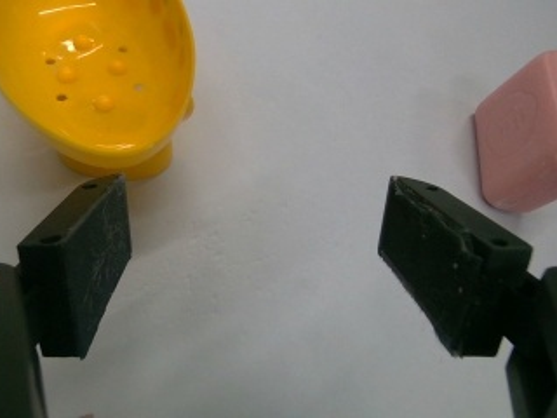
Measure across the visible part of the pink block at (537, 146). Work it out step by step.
True size ≈ 8.0 cm
Opposite edges: (537, 56), (537, 206)
Size in pixels = 206 − 56 = 150 px
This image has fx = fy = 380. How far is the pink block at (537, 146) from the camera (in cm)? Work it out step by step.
Depth = focal length × true size ÷ size in pixels = 380 × 8.0 ÷ 150 = 20.3 cm
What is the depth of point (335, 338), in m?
0.155
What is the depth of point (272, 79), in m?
0.218
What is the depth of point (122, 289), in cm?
14.5
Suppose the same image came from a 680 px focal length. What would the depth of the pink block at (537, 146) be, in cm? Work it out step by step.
Depth = focal length × true size ÷ size in pixels = 680 × 8.0 ÷ 150 = 36.3 cm
